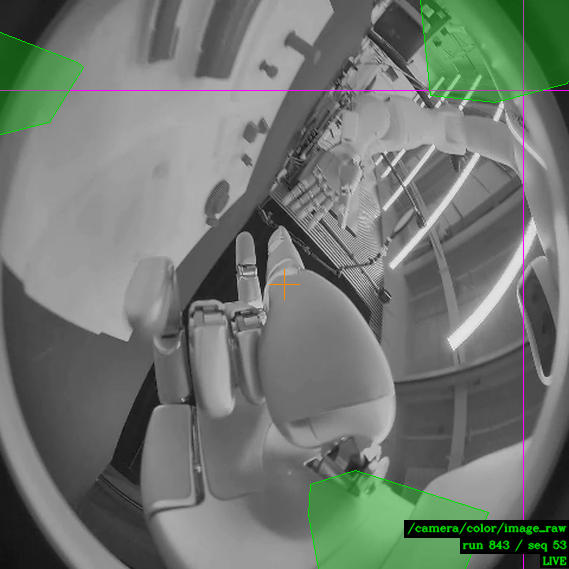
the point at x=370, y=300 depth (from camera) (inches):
74
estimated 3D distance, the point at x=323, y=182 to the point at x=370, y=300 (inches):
76
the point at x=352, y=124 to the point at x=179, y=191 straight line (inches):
12
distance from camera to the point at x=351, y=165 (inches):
11
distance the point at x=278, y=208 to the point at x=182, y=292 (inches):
34
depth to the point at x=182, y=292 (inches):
16
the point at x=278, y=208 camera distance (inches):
44
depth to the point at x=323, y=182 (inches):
13
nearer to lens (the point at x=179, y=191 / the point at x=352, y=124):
point at x=179, y=191
